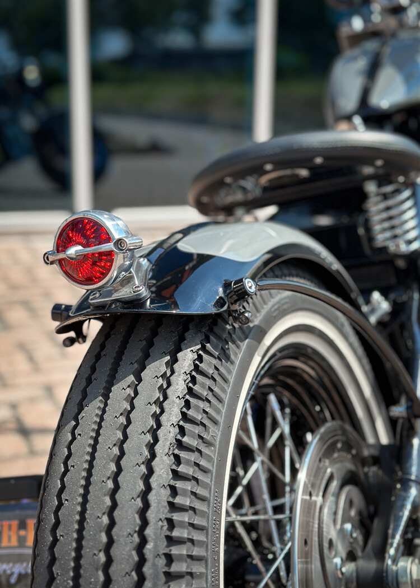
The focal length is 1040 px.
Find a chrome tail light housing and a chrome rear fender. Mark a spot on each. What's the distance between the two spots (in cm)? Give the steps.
Chrome tail light housing: at (94, 250), depth ≈ 99.8 cm
Chrome rear fender: at (210, 268), depth ≈ 108.8 cm
Gap in the image plane ≈ 11.3 cm
Depth gap = 108.8 - 99.8 = 9.0 cm
Distance = √(gap in the image plane² + depth gap²) = √(11.3² + 9.0²) = 14.4 cm
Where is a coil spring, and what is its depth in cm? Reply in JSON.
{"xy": [392, 217], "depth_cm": 148.8}
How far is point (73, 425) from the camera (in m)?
1.042
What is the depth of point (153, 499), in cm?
97.8
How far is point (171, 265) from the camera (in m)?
1.104
